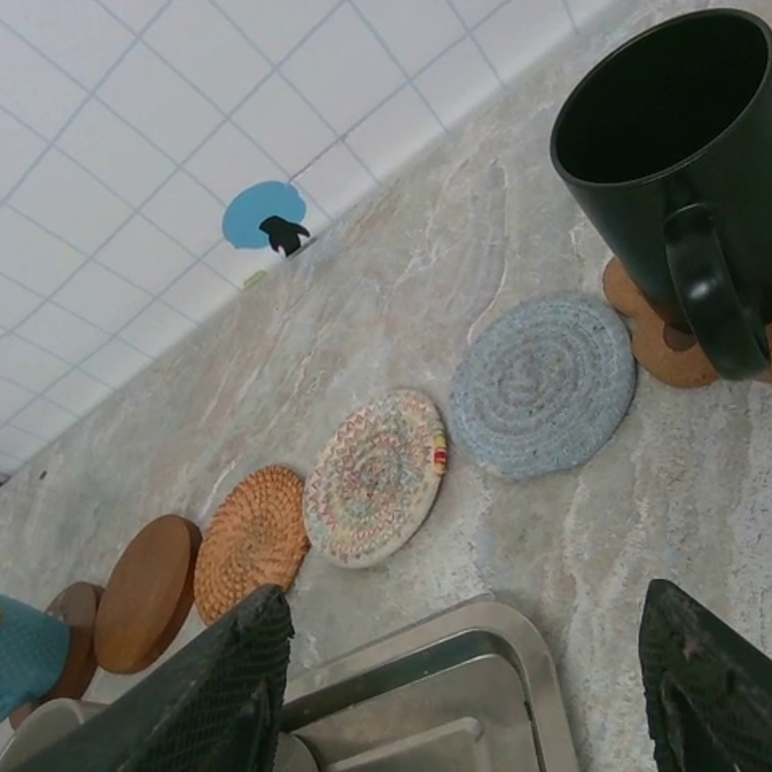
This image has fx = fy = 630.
* **the black mug at (700, 81) offset from gripper (L/R) (centimetres):** 9.0 to the right
* **fingertips → the shiny metal tray at (454, 692) (centimetres):** 20.0
* **the black mug at (700, 81) distance along gripper axis (centimetres):** 19.4
